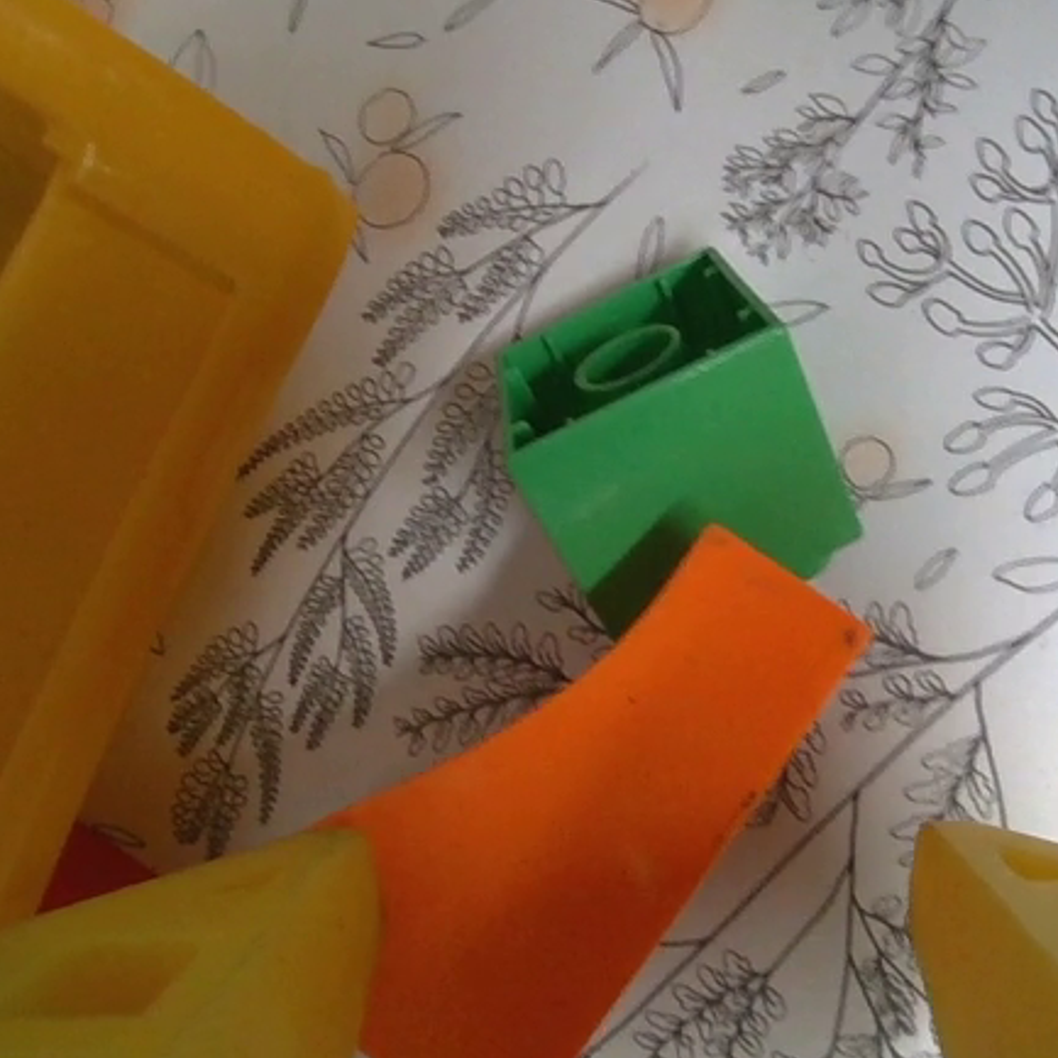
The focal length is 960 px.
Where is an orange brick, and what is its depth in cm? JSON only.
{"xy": [597, 873], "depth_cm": 8.9}
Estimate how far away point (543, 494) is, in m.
0.099
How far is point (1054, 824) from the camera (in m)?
0.116
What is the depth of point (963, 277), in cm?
12.3
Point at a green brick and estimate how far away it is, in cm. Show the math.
Location: (678, 433)
Opposite edges: (536, 515), (808, 389)
Size in pixels = sqrt((808 - 536)^2 + (515 - 389)^2) = 300 px
True size: about 3.1 cm
Distance from the camera = focal length * true size / size in pixels = 960 * 3.1 / 300 = 9.9 cm
